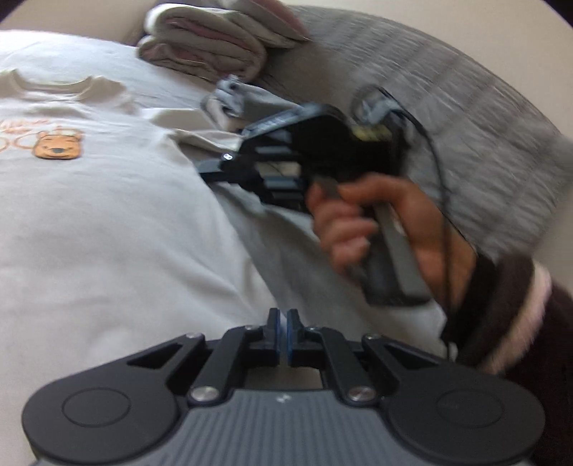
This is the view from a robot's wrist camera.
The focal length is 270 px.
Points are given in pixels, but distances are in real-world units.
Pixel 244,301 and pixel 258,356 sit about 5.8 centimeters from each other.
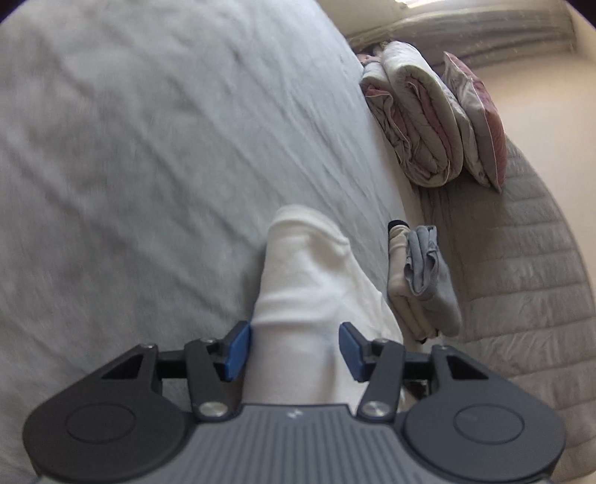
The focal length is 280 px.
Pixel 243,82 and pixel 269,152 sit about 7.8 centimeters from each other.
